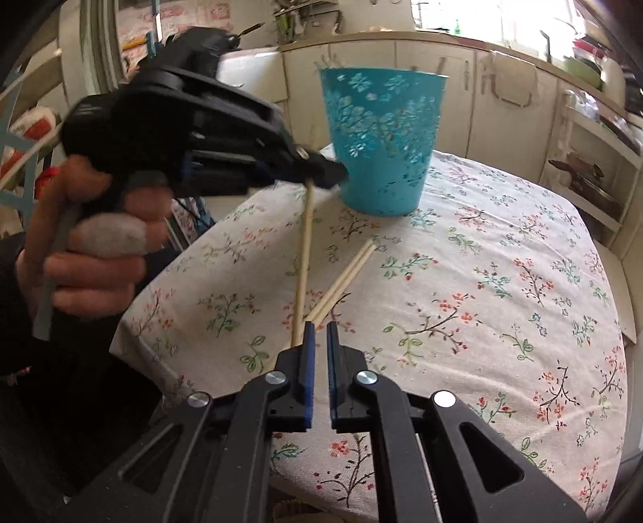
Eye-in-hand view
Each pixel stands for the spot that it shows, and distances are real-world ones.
Query: Could you work out the distance between point x=425, y=367 and point x=359, y=333?
Result: It's about 5.2 cm.
Query: Could you work out the distance between point x=487, y=232 and point x=367, y=453?
Result: It's about 24.8 cm.
Query: Could you work out the distance between point x=282, y=105 and point x=156, y=165?
Result: It's about 154.6 cm.
Query: Is it the case that point x=487, y=232 is closer to the camera than point x=367, y=453? Answer yes or no.
Result: no
Query: Verify: point x=282, y=105 has smaller depth from the camera than point x=282, y=286. Answer yes or no.
Result: no
Query: Tell me the distance from the camera to point x=359, y=333.
Result: Its depth is about 16.5 cm.
Query: Checking: how far is point x=156, y=165 from my camera right now?
Result: 9.3 cm.
Query: Let me know the depth of point x=425, y=367.
Result: Its depth is about 14.1 cm.
